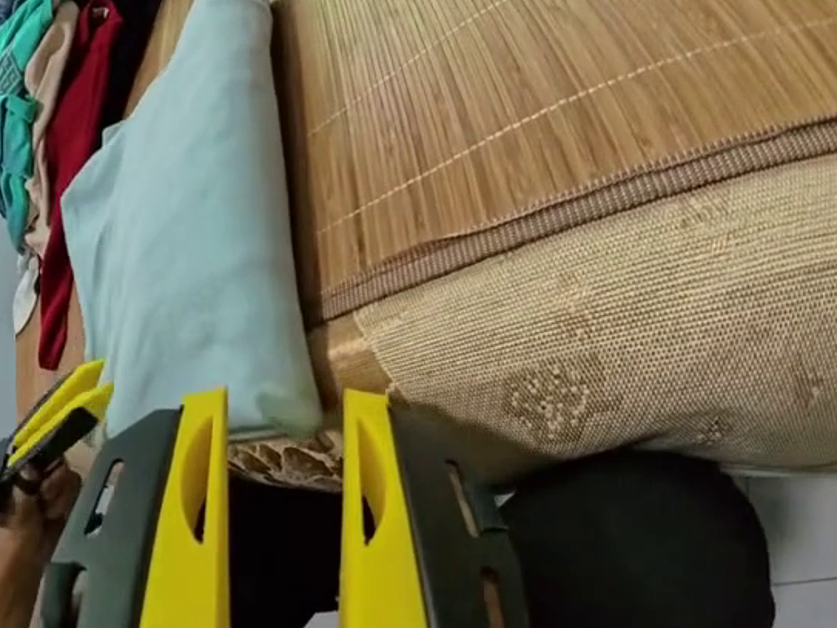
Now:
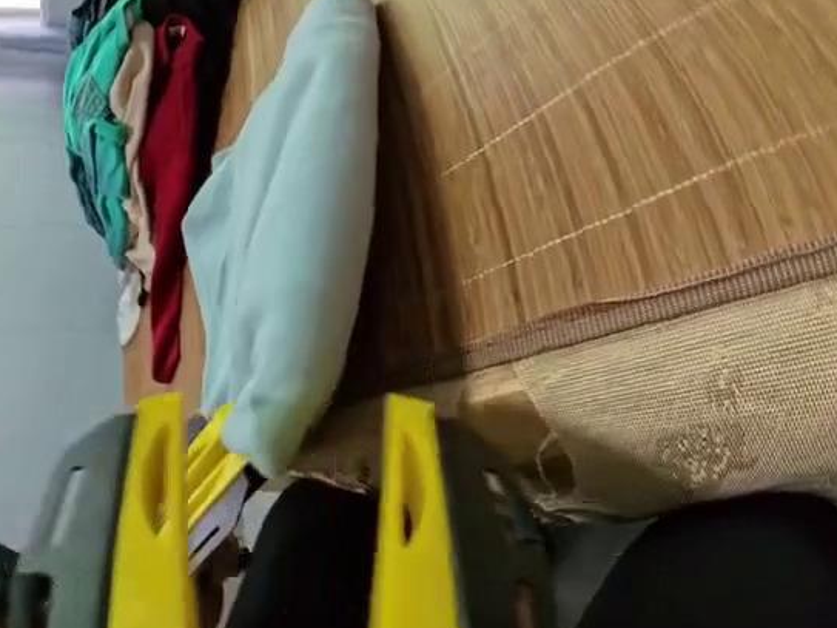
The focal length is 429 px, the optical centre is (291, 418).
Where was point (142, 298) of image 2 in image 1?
[37, 283]
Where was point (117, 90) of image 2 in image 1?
[33, 66]
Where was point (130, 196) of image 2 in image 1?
[33, 175]
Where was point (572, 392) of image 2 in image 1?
[412, 337]
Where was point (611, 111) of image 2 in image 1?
[467, 61]
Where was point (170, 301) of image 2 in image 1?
[61, 285]
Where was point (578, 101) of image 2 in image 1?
[436, 55]
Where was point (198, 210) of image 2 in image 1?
[80, 184]
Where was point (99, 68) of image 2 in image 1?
[19, 43]
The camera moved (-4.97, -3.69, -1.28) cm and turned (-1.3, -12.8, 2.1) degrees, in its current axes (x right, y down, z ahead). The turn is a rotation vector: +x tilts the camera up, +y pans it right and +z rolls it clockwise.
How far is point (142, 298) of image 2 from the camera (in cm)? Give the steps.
In image 1: (37, 283)
Lens distortion: too large to triangulate
Depth ≈ 153.7 cm
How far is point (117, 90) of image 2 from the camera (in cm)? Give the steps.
In image 1: (33, 66)
Lens distortion: too large to triangulate
Depth ≈ 80.4 cm
